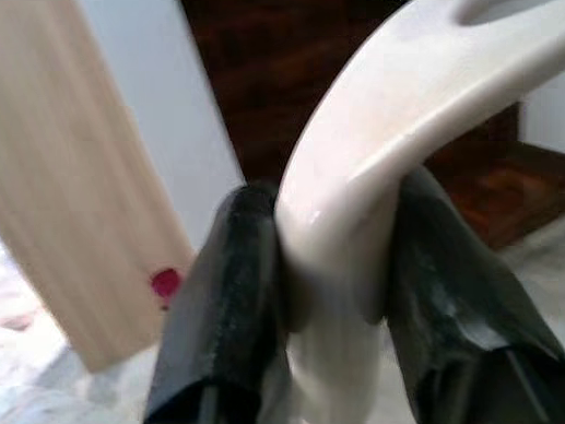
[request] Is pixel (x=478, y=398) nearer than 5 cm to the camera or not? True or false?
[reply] false
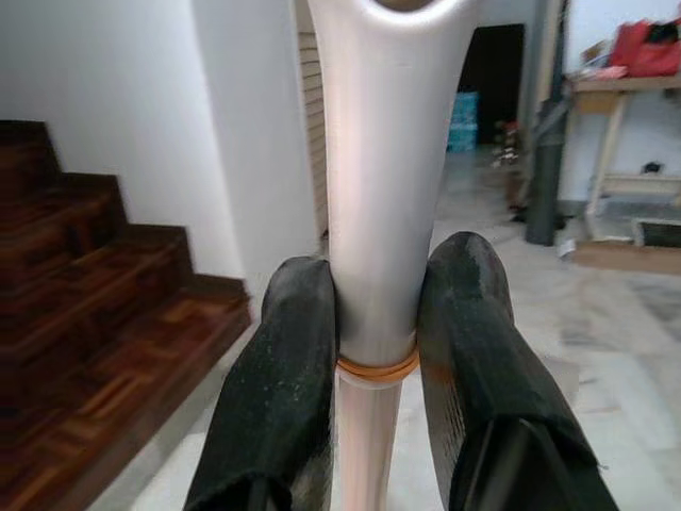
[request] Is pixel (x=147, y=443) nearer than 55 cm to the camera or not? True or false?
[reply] false
